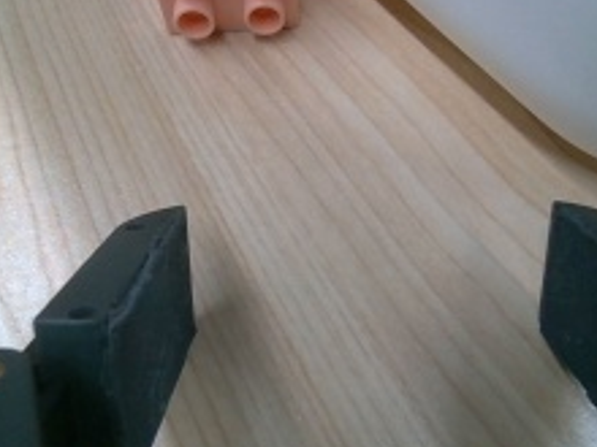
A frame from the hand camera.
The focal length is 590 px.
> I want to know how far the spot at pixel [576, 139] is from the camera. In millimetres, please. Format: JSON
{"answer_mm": 112}
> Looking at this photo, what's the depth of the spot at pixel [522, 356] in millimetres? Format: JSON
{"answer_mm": 103}
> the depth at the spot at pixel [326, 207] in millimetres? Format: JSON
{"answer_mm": 118}
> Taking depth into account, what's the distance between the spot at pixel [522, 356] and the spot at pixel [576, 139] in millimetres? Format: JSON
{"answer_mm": 43}
